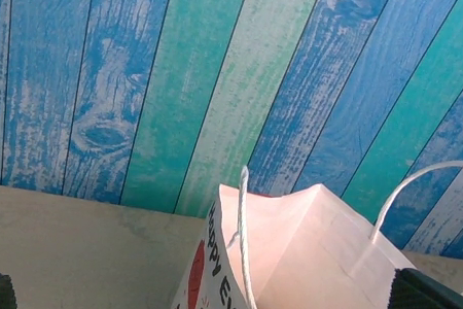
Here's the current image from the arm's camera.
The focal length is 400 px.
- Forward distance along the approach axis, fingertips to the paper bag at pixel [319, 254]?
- Looks like 219mm.
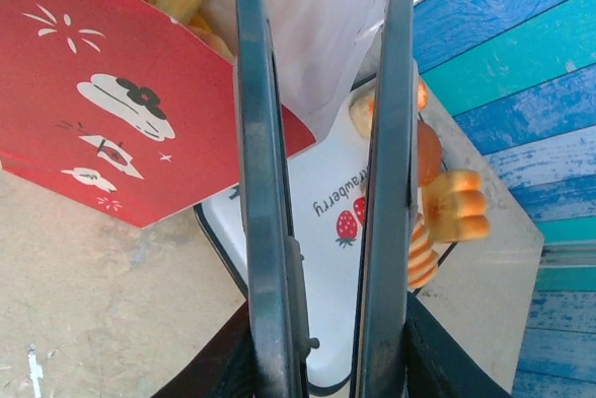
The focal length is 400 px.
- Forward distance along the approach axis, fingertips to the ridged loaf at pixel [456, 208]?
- Looks like 360mm.
